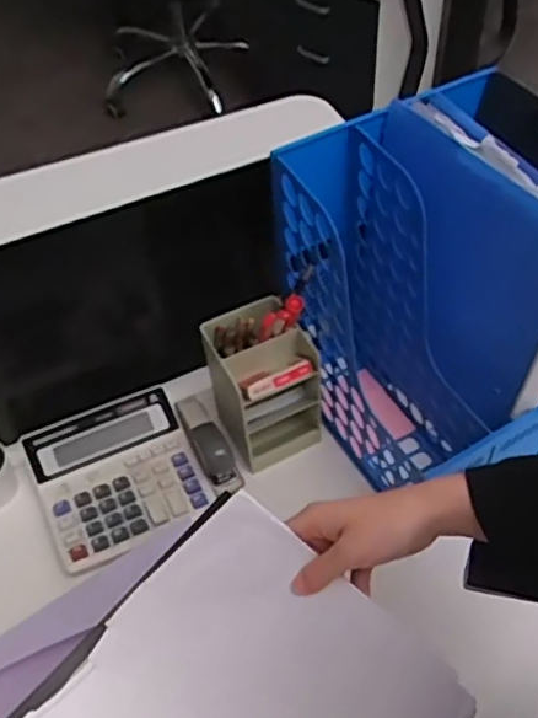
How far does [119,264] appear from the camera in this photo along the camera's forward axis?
3.054ft

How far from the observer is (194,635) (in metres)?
0.463

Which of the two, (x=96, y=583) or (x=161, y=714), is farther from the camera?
(x=96, y=583)

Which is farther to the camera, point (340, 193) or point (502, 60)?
point (502, 60)

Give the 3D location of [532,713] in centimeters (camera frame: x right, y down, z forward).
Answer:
(20.9, 28.3, 54.2)

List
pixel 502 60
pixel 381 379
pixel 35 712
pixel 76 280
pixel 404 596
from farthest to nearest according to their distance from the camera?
pixel 502 60
pixel 76 280
pixel 381 379
pixel 404 596
pixel 35 712

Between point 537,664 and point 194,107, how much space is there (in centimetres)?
212.2

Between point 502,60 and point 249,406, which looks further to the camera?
point 502,60

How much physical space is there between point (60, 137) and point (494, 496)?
214.8cm

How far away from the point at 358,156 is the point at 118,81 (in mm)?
1866

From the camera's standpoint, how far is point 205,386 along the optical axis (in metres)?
0.836

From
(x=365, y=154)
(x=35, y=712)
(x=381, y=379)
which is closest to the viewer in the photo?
(x=35, y=712)

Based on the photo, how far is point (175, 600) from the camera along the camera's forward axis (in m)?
0.465

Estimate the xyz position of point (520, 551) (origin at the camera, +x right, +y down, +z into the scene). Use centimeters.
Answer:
(16.5, 12.7, 45.8)

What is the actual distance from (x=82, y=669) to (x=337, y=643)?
6.23 inches

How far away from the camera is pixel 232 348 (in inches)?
27.49

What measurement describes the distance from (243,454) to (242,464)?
0.012m

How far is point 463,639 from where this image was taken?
565 mm

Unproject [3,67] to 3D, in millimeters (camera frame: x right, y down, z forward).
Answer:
(-735, -809, 2270)

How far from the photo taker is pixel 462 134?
0.636m

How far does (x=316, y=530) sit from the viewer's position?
1.552ft

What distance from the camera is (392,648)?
466 millimetres

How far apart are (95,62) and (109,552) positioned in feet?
6.429
